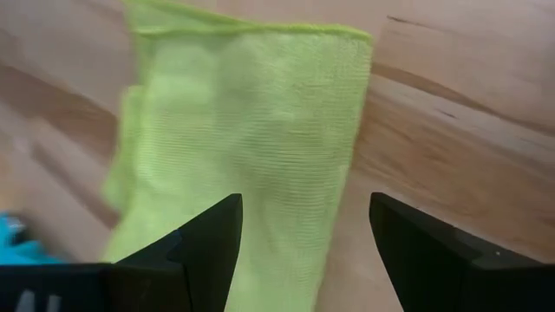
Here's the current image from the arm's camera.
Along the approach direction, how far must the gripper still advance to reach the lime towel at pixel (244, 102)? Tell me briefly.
0.06 m from the fingertips.
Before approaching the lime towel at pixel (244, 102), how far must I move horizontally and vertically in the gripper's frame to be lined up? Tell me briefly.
It's 0.03 m left and 0.03 m up.
